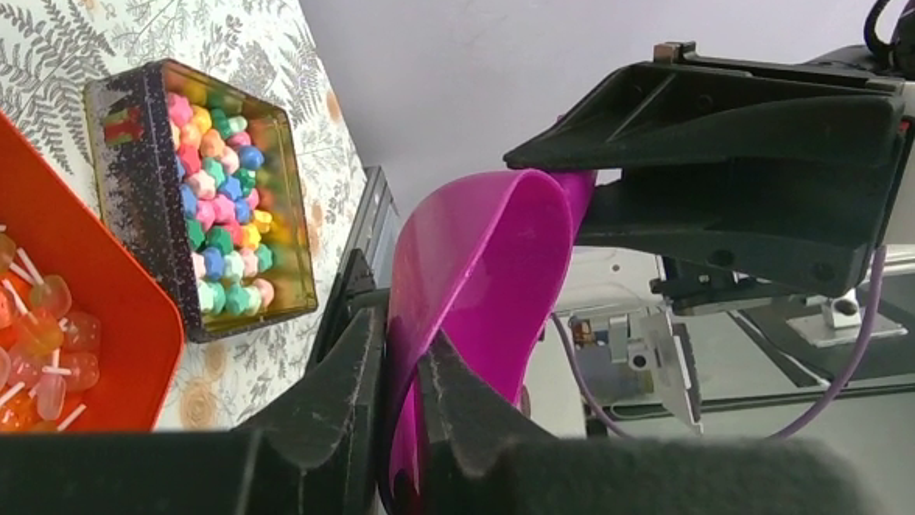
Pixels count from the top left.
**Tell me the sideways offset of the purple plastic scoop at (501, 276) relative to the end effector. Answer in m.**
0.034 meters right.

